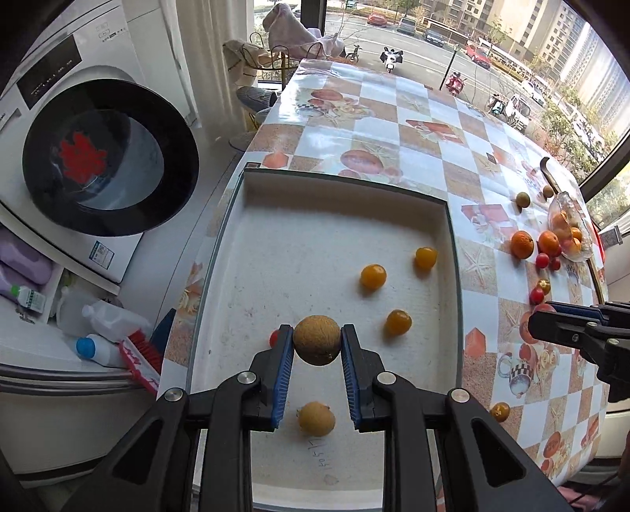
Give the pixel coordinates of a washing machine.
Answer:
[79,117]

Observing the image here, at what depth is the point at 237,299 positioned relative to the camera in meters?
0.203

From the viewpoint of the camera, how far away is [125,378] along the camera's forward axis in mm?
387

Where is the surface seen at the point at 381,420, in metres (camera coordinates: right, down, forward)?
(0.021, 0.049, 0.066)

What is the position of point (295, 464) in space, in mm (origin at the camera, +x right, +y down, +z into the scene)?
(-18, 162, 153)

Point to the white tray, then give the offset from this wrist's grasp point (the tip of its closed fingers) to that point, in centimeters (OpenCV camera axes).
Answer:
(347, 189), offset (2.9, -11.3, 9.9)

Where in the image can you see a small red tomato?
[273, 337]

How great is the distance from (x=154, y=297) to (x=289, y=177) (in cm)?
78.5

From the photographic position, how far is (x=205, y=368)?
17.7cm

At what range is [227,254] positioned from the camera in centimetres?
21.0

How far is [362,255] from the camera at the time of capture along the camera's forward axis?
226 millimetres

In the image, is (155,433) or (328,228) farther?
(328,228)

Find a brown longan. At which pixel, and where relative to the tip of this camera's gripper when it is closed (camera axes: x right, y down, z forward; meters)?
(317, 339), offset (0.000, -0.002, -0.020)

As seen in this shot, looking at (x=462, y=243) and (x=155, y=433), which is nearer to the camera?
(x=155, y=433)

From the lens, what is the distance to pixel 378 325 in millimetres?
202

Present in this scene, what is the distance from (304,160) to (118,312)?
71.7 centimetres

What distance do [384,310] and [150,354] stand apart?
2.163 feet

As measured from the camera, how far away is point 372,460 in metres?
0.158

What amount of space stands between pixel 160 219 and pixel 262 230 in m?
0.514

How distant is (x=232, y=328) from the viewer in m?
0.194

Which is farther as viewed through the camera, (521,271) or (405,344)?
(521,271)
